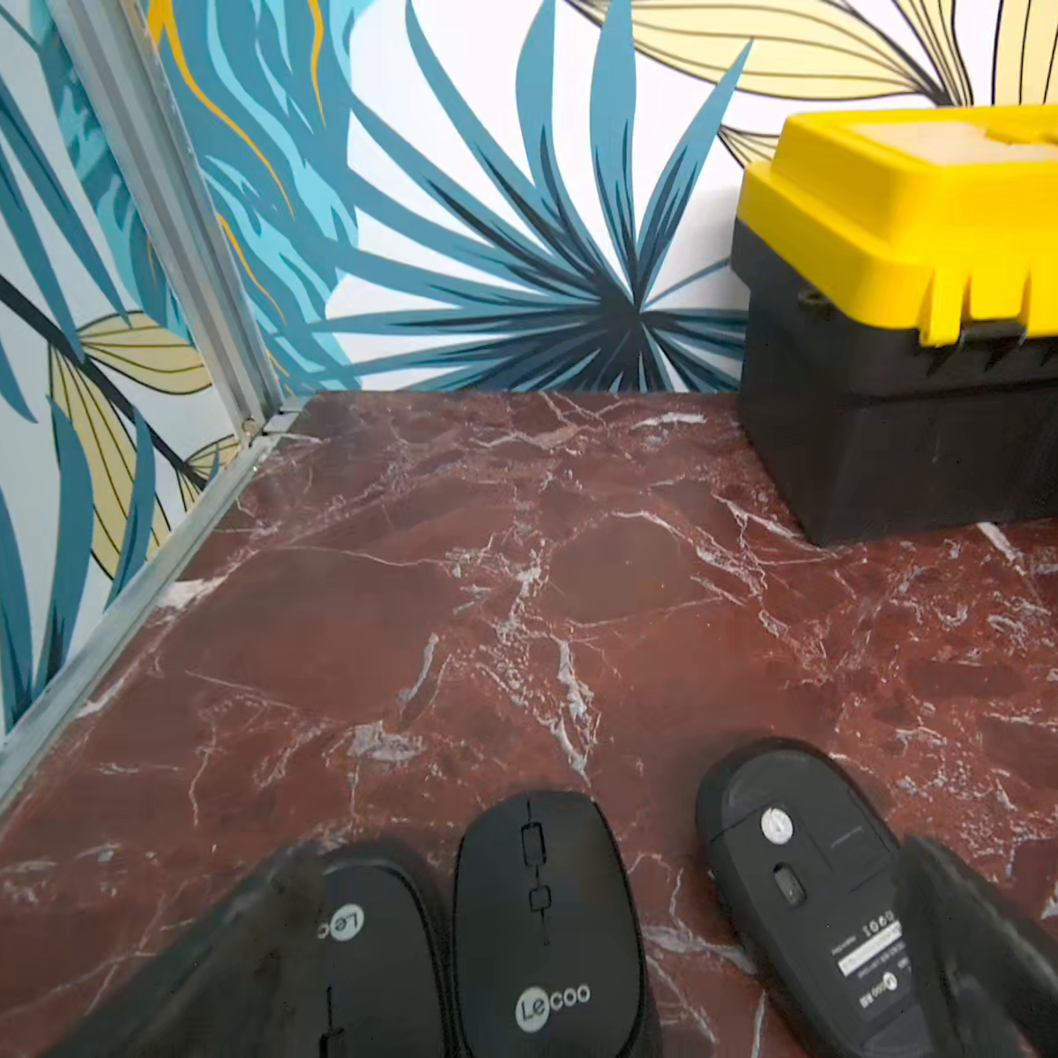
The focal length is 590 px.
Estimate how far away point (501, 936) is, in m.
0.18
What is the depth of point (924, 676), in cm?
27.9
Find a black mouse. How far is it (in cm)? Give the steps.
Position in the image: (551, 979)
Opposite edges: (454, 924), (637, 924)
Apparent size = 637 - 454 = 183 px
True size ≈ 5.7 cm
Distance from the camera = focal length · true size / apparent size = 590 · 5.7 / 183 = 18.4 cm
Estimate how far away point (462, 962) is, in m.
0.18
